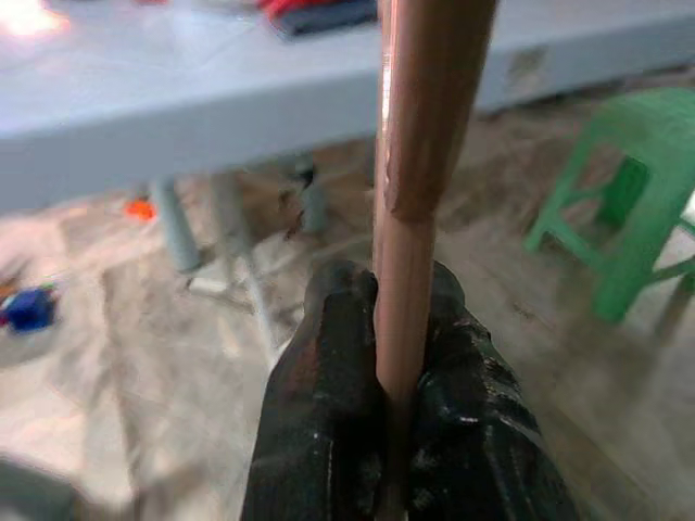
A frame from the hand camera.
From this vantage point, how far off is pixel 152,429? I'd say 847 millimeters.
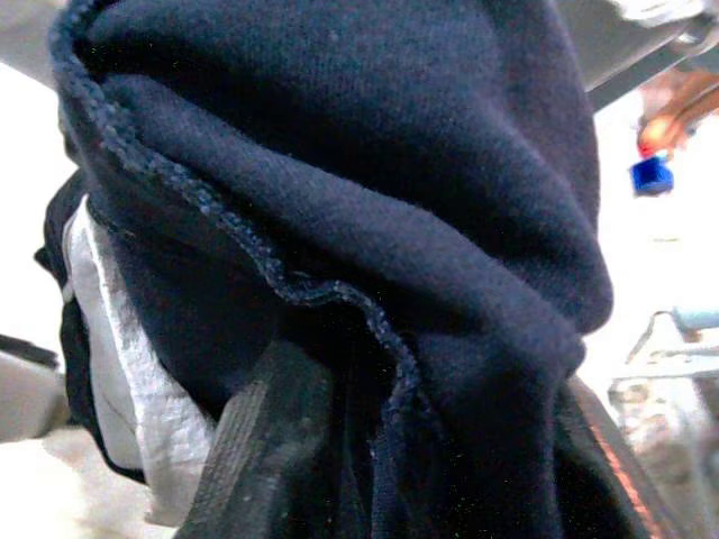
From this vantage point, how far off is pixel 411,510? I'd say 65 millimeters.
